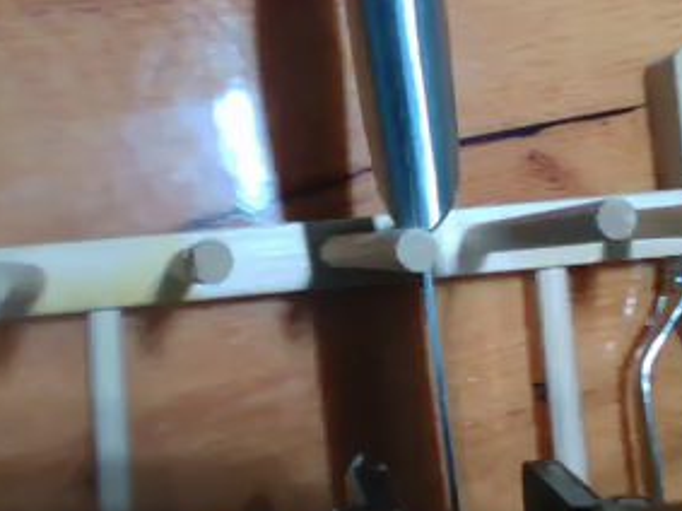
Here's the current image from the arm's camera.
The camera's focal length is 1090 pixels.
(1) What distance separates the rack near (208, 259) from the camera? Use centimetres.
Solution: Roughly 26.7 cm from the viewpoint.
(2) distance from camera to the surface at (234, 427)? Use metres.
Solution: 0.290 m or so.
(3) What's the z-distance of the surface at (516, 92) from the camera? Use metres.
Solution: Around 0.313 m.
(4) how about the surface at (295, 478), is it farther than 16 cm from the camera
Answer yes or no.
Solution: Yes.
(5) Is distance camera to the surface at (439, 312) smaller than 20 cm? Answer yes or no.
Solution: No.
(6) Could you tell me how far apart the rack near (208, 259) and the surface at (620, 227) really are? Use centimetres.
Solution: It's about 10.2 cm.
